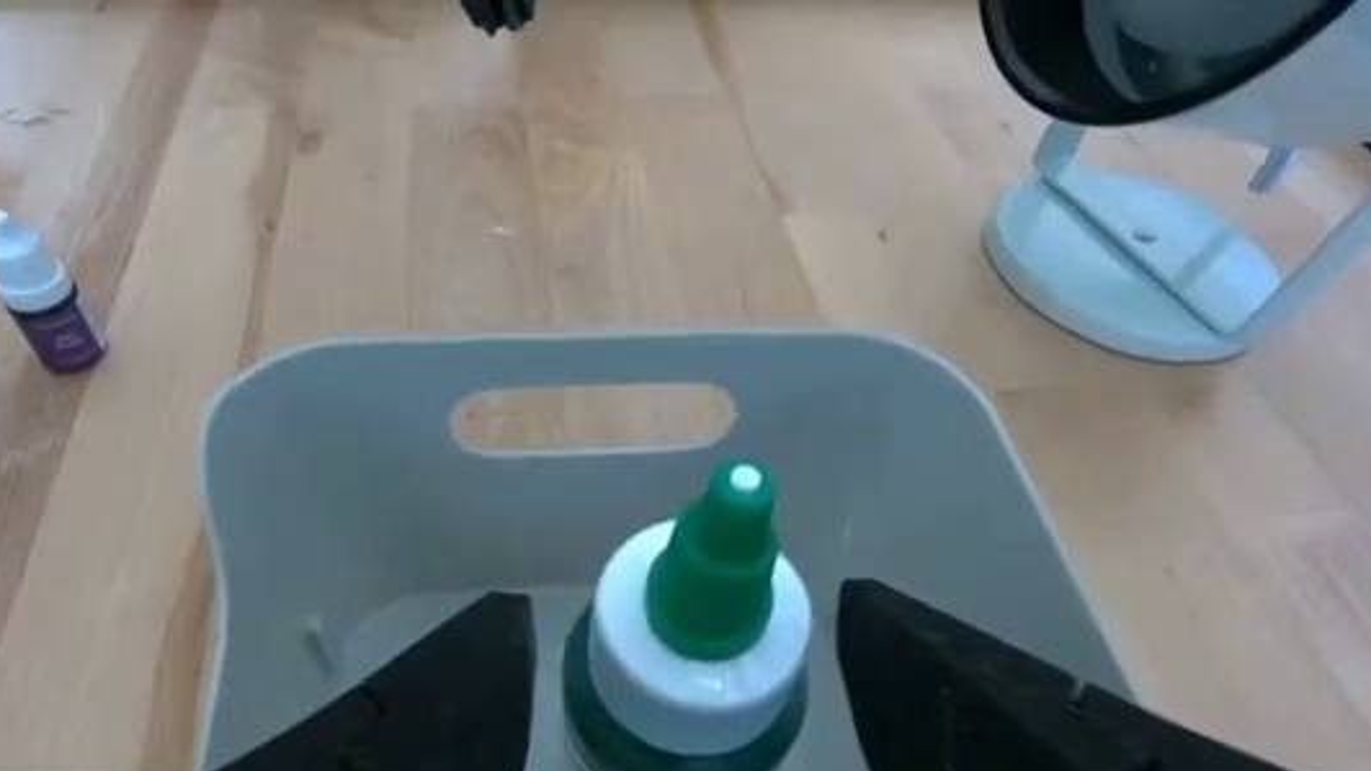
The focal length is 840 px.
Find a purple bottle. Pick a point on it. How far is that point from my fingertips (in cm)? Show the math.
Where the fingertips would meet: at (692, 611), depth: about 10.9 cm
Purple bottle: at (34, 287), depth: about 22.7 cm
Ahead = object depth - fingertip depth = 22.7 - 10.9 = 11.8 cm
Right of the fingertips: about -16.8 cm
Down from the fingertips: about -6.8 cm
Distance = sqrt(ahead^2 + right^2 + down^2) = sqrt(11.8^2 + (-16.8)^2 + (-6.8)^2) = 21.6 cm
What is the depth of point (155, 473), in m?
0.229
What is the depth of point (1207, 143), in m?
0.381
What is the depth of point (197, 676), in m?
0.194
